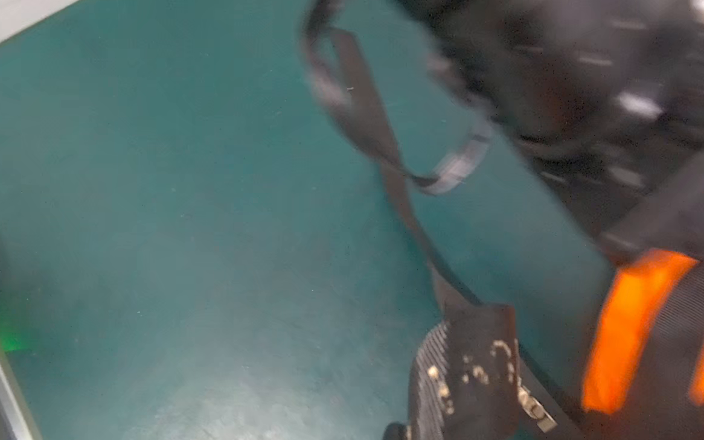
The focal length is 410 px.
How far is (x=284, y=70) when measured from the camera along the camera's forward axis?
41.0 cm

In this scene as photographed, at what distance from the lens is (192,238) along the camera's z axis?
0.342 m

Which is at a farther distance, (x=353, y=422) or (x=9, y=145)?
(x=9, y=145)

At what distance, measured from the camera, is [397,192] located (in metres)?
0.334

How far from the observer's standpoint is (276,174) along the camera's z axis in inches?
14.09

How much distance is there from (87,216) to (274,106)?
176 mm

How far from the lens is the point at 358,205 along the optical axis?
0.336m

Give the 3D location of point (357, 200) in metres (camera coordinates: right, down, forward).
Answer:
(0.007, -0.015, 0.338)

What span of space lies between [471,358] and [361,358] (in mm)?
207

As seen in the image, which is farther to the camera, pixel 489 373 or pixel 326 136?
pixel 326 136

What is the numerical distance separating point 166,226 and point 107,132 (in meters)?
0.118

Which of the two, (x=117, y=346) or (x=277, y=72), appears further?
(x=277, y=72)

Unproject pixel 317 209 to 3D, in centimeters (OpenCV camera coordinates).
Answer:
(-2.5, -0.8, 33.9)

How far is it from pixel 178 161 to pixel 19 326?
0.159m

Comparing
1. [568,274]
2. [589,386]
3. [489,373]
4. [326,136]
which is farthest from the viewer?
[326,136]

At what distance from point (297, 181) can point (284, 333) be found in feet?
0.393

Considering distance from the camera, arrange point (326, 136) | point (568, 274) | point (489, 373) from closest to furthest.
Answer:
1. point (489, 373)
2. point (568, 274)
3. point (326, 136)

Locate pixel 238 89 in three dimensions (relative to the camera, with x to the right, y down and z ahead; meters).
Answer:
(-0.105, -0.118, 0.405)

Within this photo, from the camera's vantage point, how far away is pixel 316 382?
0.282 metres

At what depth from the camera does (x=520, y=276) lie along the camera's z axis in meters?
0.294

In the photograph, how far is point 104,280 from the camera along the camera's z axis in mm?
336

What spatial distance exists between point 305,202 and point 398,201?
0.076m

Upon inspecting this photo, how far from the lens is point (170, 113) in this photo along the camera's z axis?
40.1 centimetres
